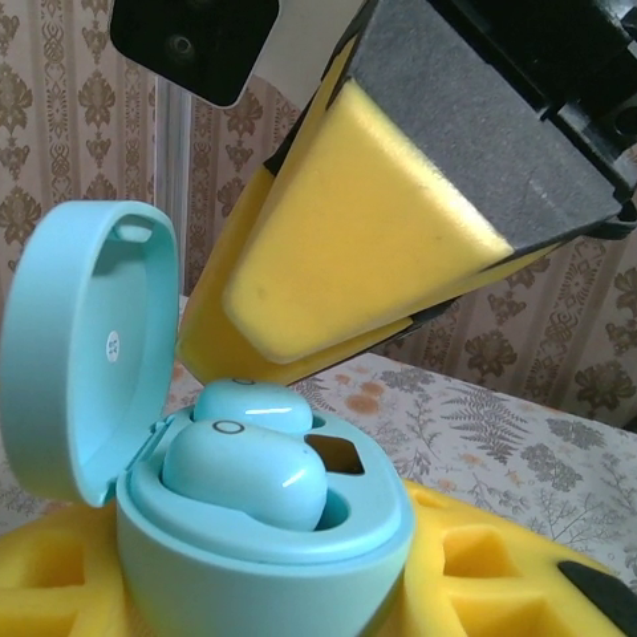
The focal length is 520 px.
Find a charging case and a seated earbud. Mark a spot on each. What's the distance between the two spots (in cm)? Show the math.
Charging case: pixel (246, 577), depth ≈ 5.1 cm
Seated earbud: pixel (262, 471), depth ≈ 5.7 cm
Offset in the image plane ≈ 0.9 cm
Depth offset = 5.7 - 5.1 = 0.6 cm
Total distance = sqrt(offset in the image plane^2 + depth offset^2) = sqrt(0.9^2 + 0.6^2) = 1.1 cm
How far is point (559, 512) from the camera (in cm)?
47.5
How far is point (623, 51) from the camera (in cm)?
10.2
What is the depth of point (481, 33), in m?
0.10
